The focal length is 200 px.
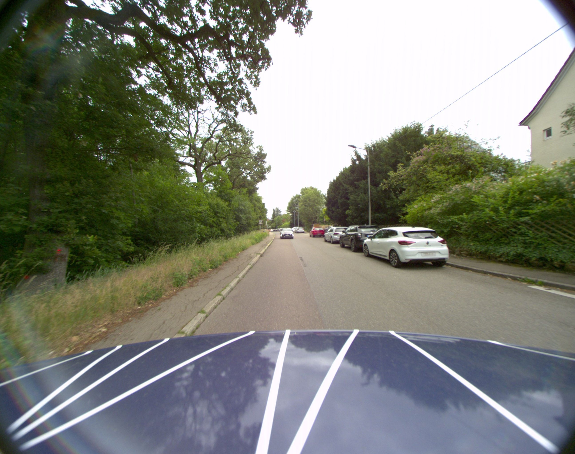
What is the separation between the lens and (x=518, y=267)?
246 inches

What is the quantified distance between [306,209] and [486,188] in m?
41.2

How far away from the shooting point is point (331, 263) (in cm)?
873

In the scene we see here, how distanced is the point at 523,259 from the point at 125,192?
1421 centimetres

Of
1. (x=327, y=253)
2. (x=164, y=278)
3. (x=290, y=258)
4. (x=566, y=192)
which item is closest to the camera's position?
(x=164, y=278)

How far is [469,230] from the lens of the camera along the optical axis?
784 cm

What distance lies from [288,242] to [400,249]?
47.5 ft

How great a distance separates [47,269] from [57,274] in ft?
0.99

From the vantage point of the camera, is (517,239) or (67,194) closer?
(67,194)

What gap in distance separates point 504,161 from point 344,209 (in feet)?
39.6

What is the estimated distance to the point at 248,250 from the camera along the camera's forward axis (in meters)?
14.2

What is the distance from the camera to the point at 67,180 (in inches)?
211

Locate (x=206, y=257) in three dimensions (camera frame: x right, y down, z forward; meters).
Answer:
(-3.02, 1.04, 7.42)

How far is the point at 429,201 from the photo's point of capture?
10073 mm

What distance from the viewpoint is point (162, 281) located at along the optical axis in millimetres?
5005

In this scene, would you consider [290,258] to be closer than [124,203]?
No

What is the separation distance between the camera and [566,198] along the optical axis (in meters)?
6.44

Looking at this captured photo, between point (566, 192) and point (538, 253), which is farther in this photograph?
point (566, 192)

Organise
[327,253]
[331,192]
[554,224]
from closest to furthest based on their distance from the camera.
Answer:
[554,224] < [327,253] < [331,192]

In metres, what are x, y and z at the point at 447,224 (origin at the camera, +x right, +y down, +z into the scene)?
(6.98, -0.23, 8.85)

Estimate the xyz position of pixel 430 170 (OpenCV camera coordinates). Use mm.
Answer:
(7112, -2958, 10104)

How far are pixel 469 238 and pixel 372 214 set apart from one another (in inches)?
372

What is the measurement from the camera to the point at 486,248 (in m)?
7.20
